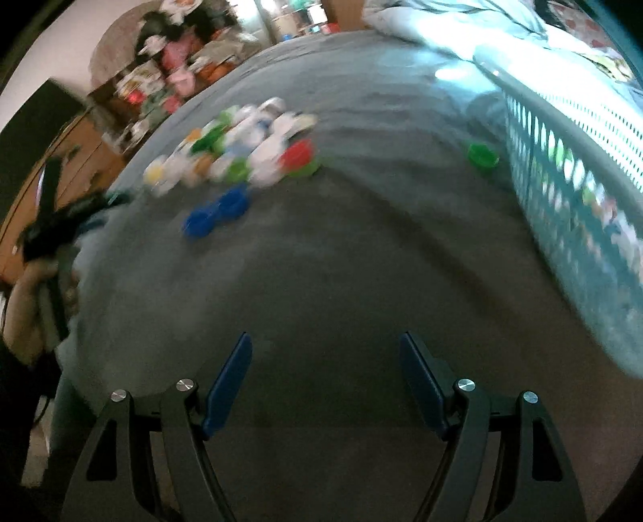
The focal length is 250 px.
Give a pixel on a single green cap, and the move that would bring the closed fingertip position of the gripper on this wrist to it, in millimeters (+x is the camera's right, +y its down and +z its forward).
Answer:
(482,155), offset (136, -135, 31)

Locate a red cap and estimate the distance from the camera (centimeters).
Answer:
(297, 155), 18.0 centimeters

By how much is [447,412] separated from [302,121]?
281mm

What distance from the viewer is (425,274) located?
131 mm

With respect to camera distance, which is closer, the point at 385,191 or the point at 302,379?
the point at 302,379

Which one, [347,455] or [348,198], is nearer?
[347,455]

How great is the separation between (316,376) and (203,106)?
25.10 inches

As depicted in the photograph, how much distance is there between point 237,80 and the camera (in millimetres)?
517

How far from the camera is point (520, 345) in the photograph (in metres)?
0.097

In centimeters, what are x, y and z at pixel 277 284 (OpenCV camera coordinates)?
(-2.7, 0.8, 14.8)

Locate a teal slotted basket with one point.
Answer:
(563, 209)

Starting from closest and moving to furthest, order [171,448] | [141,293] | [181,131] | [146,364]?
[171,448]
[146,364]
[141,293]
[181,131]

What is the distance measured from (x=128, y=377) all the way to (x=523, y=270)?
0.959ft

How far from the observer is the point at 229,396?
0.264 feet

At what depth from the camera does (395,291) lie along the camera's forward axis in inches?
5.13

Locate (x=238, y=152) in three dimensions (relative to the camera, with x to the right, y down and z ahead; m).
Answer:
(-0.088, -0.124, 0.228)

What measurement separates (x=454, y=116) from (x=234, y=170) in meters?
0.245

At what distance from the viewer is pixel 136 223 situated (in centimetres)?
25.4

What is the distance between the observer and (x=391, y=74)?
29.8 centimetres

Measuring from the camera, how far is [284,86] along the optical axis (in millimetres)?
363
